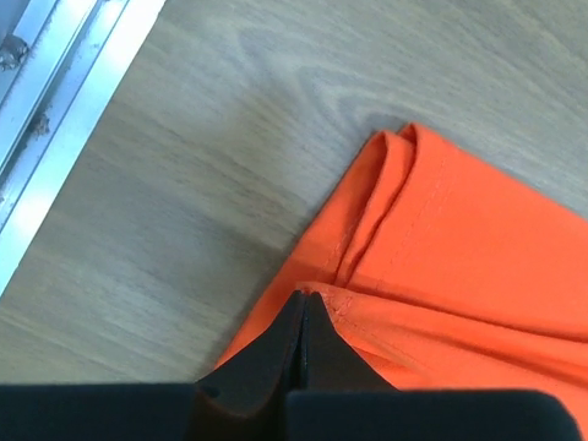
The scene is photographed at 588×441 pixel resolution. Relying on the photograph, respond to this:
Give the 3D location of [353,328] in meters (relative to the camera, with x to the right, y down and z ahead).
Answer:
(0.023, 0.041, 0.178)

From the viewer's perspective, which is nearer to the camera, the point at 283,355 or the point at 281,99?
the point at 283,355

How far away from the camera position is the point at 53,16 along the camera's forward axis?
179 millimetres

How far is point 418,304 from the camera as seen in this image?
0.594ft

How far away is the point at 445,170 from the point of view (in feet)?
0.559

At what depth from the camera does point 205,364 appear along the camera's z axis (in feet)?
0.591

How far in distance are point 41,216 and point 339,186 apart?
103 mm

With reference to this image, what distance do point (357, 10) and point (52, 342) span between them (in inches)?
6.18

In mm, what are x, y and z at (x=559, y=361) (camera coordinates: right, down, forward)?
(112, 60, 191)

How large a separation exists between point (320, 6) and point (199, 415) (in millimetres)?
152

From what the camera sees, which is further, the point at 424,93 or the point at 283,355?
the point at 424,93

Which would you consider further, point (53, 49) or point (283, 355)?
point (53, 49)

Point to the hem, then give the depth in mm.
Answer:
(347, 301), 175 mm

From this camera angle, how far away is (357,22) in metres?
0.163

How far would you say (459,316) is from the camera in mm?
184

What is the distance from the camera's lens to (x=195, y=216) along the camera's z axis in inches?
6.70

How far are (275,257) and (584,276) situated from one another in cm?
12.6

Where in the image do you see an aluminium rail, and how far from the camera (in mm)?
(41, 126), 180 mm

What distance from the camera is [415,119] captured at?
0.561 feet
